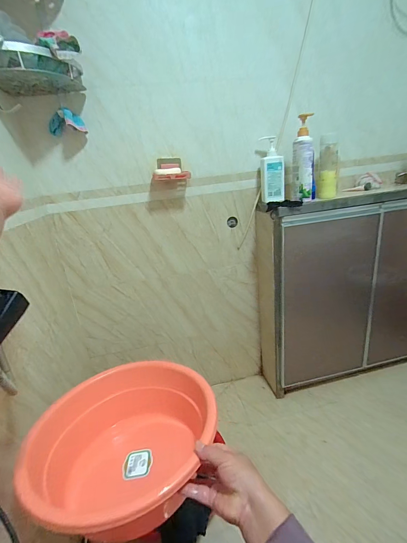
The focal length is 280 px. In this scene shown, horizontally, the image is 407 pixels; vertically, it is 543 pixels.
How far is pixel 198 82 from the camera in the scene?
88.4 cm

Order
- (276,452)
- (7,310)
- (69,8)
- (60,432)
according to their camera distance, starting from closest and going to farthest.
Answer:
1. (7,310)
2. (60,432)
3. (69,8)
4. (276,452)

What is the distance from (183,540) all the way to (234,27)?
4.665ft

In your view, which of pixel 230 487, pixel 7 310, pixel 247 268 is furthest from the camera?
pixel 247 268

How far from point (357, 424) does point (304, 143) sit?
3.348ft

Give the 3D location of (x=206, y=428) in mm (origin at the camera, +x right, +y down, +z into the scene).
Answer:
(5, 275, 484)

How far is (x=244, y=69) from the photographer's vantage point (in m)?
0.92

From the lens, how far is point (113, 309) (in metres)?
1.09

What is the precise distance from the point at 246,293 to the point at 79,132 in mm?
838

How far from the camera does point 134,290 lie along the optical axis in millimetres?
1076

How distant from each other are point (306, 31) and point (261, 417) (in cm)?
137.1

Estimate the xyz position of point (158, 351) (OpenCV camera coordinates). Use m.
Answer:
(-0.192, 0.341, 1.182)

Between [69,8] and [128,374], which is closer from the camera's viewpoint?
[128,374]

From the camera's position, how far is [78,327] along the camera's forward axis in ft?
3.35

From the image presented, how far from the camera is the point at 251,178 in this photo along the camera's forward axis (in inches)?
40.45

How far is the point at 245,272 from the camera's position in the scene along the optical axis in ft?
3.76

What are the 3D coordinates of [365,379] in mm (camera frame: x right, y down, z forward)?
(709, 471, 1212)

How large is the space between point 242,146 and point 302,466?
109.8 centimetres

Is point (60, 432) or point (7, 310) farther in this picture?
point (60, 432)

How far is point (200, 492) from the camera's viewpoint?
411mm

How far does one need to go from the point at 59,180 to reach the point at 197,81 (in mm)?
545

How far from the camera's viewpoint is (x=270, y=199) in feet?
3.32

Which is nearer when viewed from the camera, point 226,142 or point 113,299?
point 226,142
